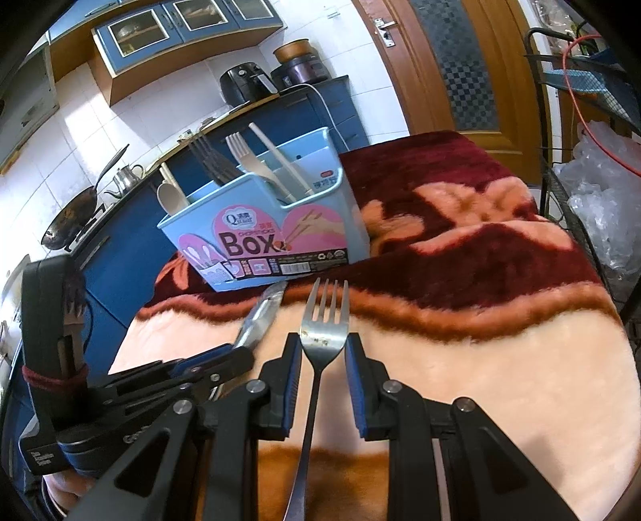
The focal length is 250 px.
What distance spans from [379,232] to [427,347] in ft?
0.465

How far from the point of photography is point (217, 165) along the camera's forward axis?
0.160 meters

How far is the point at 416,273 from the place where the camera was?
0.546 ft

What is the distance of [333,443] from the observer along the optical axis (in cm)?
11.1

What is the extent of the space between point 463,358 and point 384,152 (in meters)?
0.360

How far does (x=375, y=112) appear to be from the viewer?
122.0cm

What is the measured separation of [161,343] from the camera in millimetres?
242

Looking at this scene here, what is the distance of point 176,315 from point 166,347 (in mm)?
50

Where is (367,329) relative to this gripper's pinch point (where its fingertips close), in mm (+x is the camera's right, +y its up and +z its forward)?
(29, 4, 25)

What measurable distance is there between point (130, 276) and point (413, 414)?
0.827m

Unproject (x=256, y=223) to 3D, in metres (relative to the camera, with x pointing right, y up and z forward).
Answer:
(-0.052, 0.044, 0.188)

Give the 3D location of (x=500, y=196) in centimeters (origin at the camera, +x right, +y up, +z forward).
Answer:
(17.8, 8.1, 18.6)

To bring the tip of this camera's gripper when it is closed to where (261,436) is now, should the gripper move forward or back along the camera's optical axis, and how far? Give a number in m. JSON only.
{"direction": "back", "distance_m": 0.062}

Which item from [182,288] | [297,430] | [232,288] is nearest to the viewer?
[297,430]

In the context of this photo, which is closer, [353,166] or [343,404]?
[343,404]

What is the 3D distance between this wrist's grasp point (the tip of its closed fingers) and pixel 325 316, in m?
0.022

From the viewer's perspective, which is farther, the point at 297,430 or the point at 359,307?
the point at 359,307

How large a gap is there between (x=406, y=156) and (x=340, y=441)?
1.193ft

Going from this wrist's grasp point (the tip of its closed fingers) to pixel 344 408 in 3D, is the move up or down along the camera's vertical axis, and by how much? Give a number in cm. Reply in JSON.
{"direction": "down", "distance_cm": 3.6}

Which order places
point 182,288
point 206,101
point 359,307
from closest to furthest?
point 359,307, point 182,288, point 206,101

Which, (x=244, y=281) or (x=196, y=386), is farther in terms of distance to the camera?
(x=244, y=281)

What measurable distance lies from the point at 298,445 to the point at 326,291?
9.8 centimetres

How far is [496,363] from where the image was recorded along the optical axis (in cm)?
10.1

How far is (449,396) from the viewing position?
10.3 centimetres

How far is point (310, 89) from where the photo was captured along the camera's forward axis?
963 millimetres

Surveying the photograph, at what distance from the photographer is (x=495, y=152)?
92.8 centimetres

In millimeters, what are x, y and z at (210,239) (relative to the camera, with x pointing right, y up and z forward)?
(-102, 36, 208)
